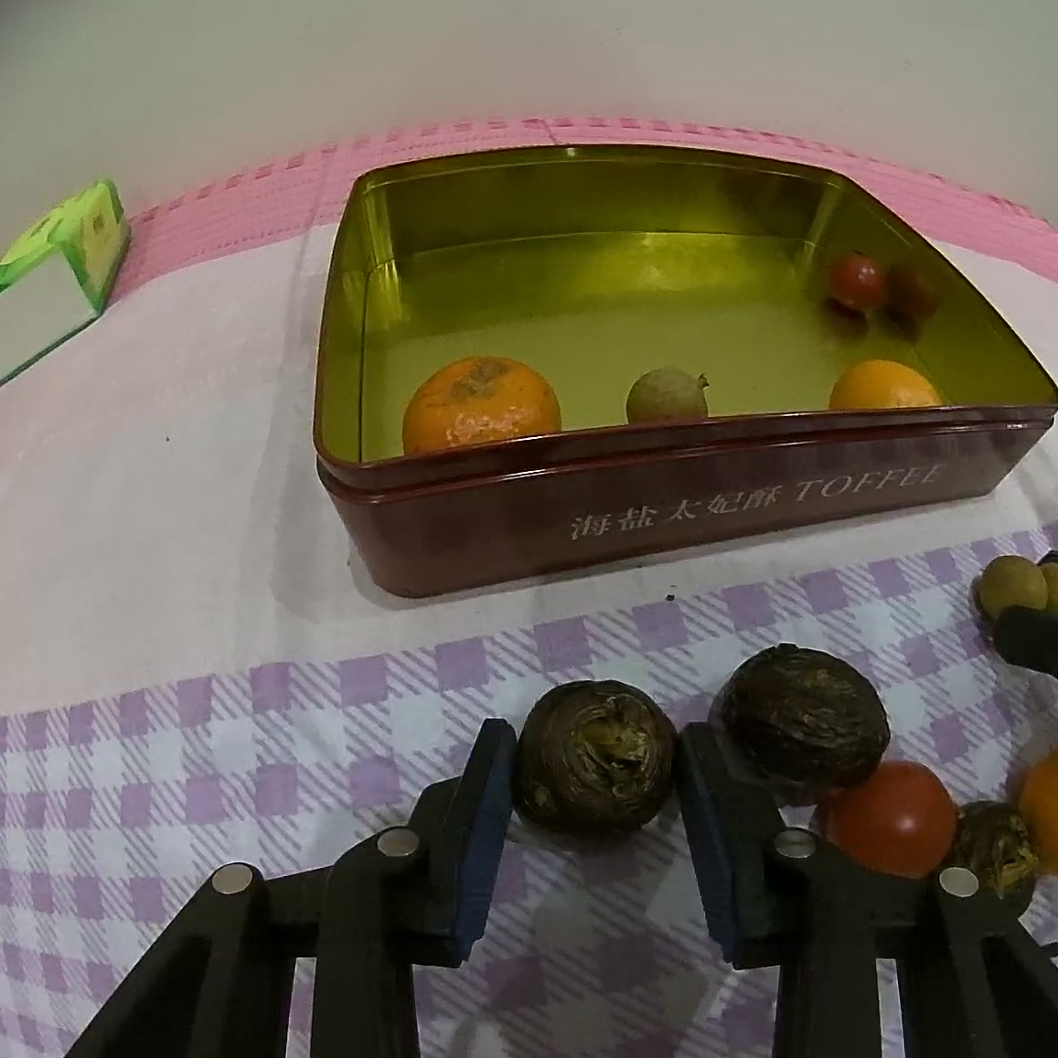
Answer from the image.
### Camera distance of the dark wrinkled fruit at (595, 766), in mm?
105 millimetres, roughly.

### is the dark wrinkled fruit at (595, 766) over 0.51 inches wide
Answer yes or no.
yes

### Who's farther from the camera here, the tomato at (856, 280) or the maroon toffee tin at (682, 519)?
It would be the tomato.

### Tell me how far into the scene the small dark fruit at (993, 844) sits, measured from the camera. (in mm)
That's 100 millimetres.

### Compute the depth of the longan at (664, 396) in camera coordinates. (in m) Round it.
About 0.15 metres.

